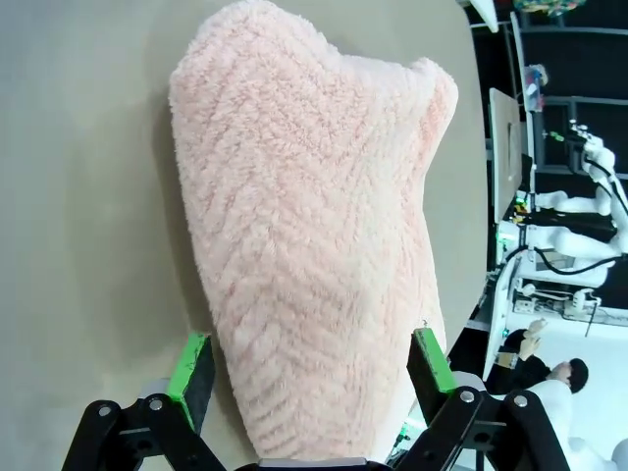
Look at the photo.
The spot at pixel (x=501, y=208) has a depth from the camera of 1446 millimetres.
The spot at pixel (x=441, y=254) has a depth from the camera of 442 millimetres.
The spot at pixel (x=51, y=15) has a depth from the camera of 91 millimetres.
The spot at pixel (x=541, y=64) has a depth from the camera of 2974 millimetres.
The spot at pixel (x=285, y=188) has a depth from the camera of 112 millimetres.
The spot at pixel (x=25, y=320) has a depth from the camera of 99 millimetres.
